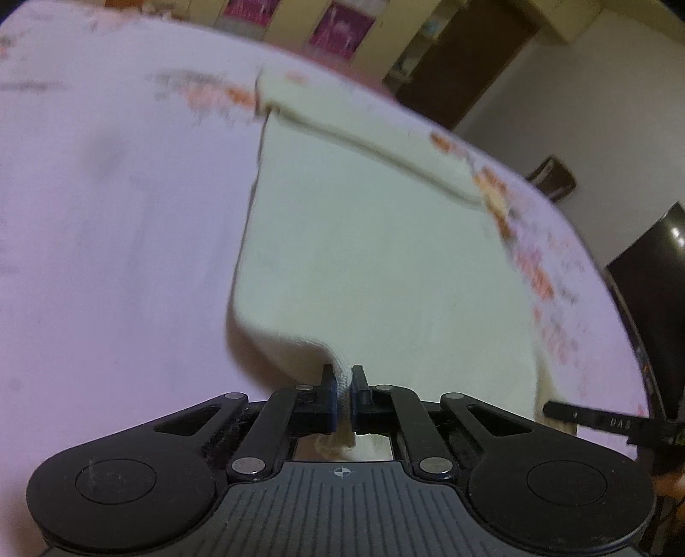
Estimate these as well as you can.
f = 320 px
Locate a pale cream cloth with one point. (377, 239)
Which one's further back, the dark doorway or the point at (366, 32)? The dark doorway
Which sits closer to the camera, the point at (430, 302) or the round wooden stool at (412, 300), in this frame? Not in frame
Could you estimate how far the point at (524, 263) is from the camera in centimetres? 44.7 cm
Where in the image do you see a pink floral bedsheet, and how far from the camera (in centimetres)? (107, 239), 15.5 cm
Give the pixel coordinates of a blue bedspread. No blue bedspread in view
